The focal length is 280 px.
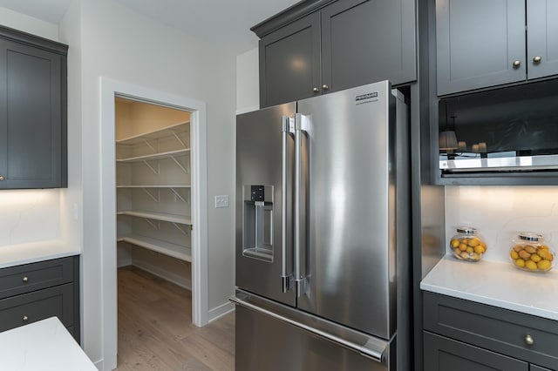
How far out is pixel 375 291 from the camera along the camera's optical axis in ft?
4.16

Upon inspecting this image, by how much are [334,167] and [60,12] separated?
8.58 feet

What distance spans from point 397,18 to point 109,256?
8.18 ft

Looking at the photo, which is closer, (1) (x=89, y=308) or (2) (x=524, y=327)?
(2) (x=524, y=327)

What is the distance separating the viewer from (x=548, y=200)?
1.61 meters

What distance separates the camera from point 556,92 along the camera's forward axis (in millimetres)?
1364

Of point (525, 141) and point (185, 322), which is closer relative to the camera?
point (525, 141)

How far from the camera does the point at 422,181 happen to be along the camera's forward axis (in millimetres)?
1488

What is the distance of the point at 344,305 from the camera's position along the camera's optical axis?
136 centimetres

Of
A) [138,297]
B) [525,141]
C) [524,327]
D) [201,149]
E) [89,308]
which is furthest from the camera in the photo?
[138,297]

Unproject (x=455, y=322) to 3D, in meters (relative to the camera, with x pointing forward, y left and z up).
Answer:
(1.34, -0.84, -0.65)

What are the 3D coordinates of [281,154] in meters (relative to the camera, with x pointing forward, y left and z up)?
(1.56, -0.01, 0.17)

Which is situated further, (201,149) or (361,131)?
(201,149)

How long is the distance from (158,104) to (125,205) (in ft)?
9.73

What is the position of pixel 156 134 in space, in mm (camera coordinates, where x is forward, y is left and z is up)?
(3816, 1662, 692)

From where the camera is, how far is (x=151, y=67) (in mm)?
2416

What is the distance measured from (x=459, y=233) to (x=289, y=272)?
3.81 ft

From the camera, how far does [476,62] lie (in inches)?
57.3

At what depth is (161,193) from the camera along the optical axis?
13.9ft

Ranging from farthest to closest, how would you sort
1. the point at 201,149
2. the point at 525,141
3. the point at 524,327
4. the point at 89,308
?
the point at 201,149 > the point at 89,308 > the point at 525,141 > the point at 524,327

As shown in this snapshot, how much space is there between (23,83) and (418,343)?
3.14m

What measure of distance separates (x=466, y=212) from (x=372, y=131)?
109 cm

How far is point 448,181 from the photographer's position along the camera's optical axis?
1.61m
